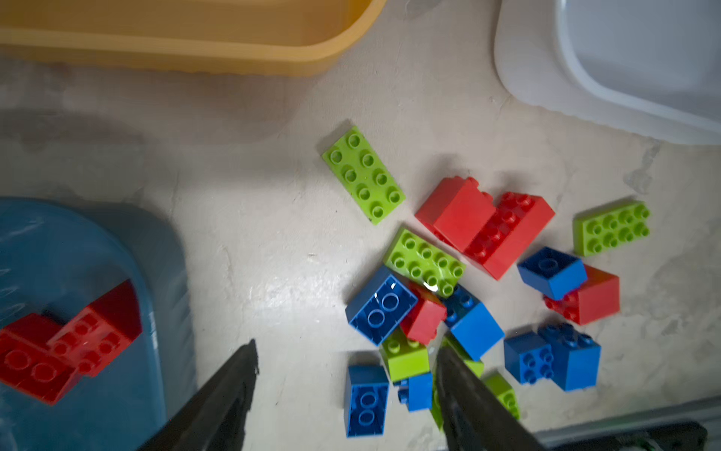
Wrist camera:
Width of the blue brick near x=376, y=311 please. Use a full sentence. The width across the blue brick near x=376, y=311 works out to 4.8cm.
